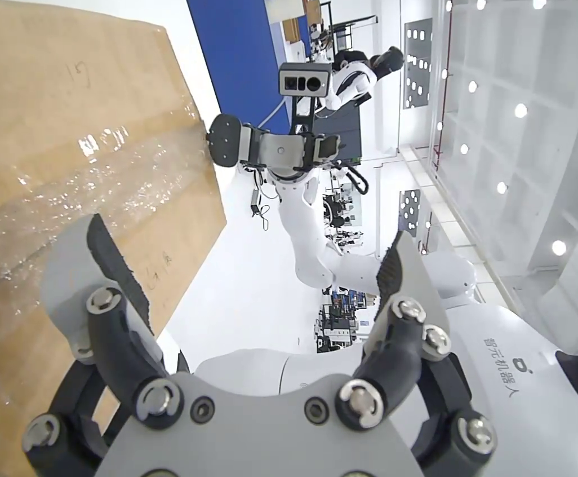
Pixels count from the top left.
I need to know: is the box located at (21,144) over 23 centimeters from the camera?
No.
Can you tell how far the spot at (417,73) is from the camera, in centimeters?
690.4
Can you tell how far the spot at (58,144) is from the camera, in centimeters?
13.8
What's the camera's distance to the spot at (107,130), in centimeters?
17.5
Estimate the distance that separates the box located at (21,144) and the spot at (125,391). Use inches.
5.7
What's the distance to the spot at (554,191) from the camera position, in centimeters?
453.4
